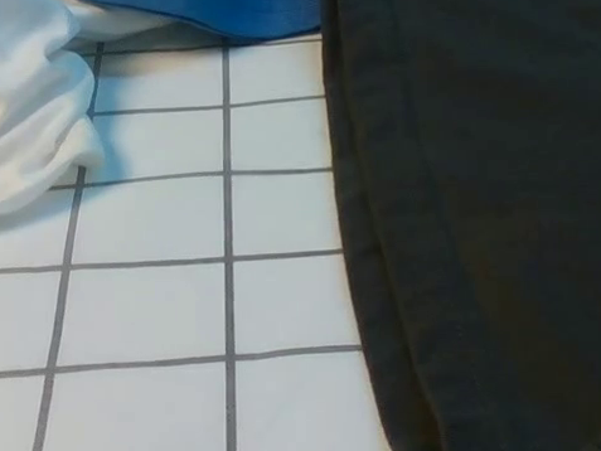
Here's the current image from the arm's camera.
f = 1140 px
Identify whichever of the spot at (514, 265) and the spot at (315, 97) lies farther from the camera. spot at (315, 97)
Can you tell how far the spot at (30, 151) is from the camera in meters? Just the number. 0.362
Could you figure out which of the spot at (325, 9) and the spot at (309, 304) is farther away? spot at (325, 9)
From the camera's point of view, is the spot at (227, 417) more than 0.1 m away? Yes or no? yes
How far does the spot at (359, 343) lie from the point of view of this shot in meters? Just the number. 0.311
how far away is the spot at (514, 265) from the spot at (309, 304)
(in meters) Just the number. 0.060
